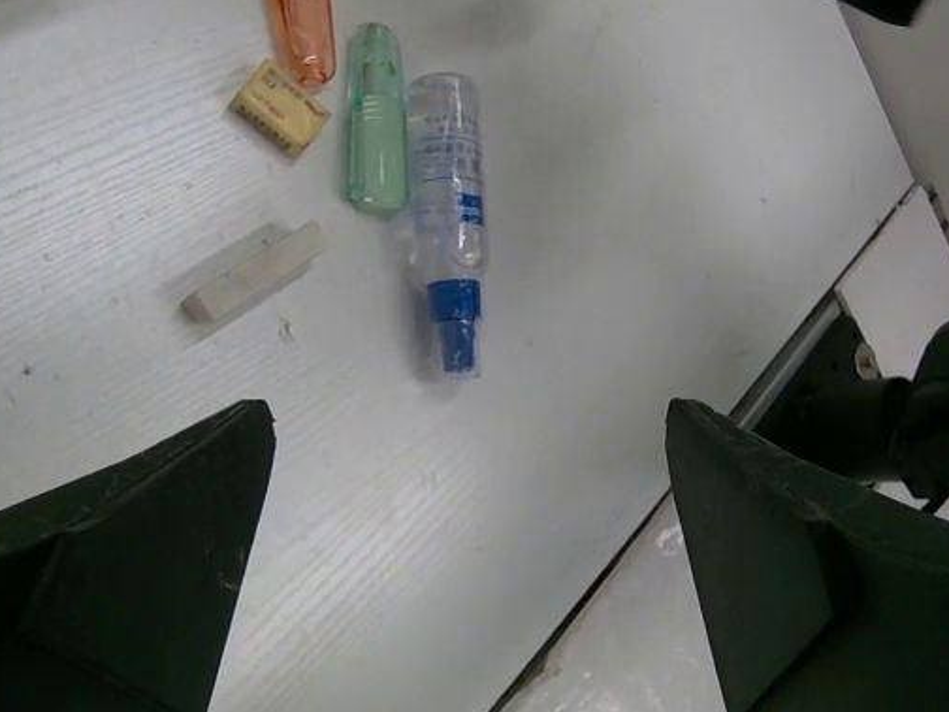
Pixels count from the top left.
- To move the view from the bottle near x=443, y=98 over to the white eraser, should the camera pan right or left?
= left
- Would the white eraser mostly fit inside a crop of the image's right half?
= no
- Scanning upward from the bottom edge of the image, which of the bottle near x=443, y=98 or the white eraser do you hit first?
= the white eraser
